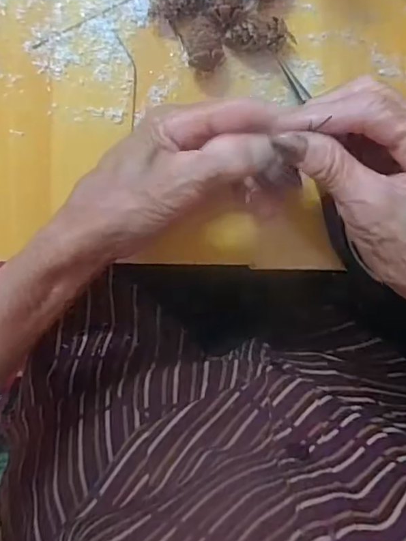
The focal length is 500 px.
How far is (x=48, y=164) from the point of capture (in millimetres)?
311

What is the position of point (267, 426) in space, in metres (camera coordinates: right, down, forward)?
(0.042, 0.098, 0.341)

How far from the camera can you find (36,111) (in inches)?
11.92

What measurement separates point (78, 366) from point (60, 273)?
158 mm

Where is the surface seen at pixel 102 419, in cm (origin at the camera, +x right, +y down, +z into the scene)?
(-7.1, 10.2, 37.9)

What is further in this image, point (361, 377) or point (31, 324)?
point (361, 377)

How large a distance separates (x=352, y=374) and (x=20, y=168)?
1.009ft

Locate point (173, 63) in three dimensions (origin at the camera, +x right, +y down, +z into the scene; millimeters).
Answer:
(-19, -130, 301)

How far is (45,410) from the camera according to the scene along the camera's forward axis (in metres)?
0.408

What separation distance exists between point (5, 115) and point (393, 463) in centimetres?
30.7

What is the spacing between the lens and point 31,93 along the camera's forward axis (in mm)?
302

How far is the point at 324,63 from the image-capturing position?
30.4 cm

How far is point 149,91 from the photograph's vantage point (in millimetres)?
304

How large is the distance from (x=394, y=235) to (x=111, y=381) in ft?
0.814

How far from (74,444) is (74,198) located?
201 mm

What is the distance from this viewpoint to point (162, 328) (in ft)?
1.336

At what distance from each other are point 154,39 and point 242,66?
2.28 inches

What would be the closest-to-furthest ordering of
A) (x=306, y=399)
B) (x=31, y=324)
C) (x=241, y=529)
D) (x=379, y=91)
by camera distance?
(x=379, y=91), (x=241, y=529), (x=31, y=324), (x=306, y=399)

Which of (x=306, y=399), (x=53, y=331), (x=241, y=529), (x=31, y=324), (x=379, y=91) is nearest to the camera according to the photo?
(x=379, y=91)

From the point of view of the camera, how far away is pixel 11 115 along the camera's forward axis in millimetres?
304

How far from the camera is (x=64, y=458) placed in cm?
37.9

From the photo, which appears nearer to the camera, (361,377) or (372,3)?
(372,3)
